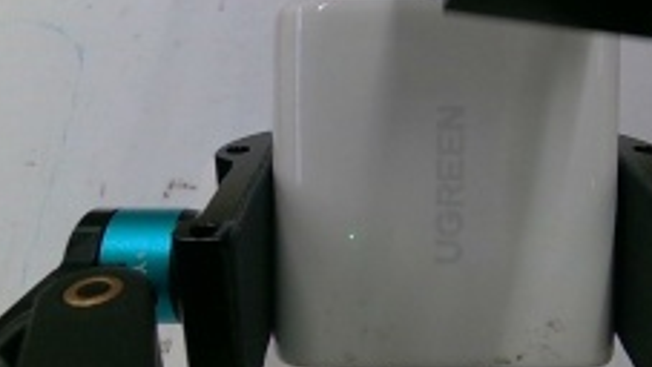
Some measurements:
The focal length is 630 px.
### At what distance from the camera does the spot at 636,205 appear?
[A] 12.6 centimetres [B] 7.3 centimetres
[B] 7.3 centimetres

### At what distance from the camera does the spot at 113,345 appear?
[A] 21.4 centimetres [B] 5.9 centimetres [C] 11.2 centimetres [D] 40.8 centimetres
[B] 5.9 centimetres

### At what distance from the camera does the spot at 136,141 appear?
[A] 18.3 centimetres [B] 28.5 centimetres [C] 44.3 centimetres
[B] 28.5 centimetres

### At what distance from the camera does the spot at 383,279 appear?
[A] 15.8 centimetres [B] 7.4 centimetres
[B] 7.4 centimetres

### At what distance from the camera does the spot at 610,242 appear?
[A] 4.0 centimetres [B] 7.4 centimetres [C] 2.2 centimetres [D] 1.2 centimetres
[B] 7.4 centimetres

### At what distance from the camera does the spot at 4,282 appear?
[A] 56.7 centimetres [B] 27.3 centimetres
[B] 27.3 centimetres

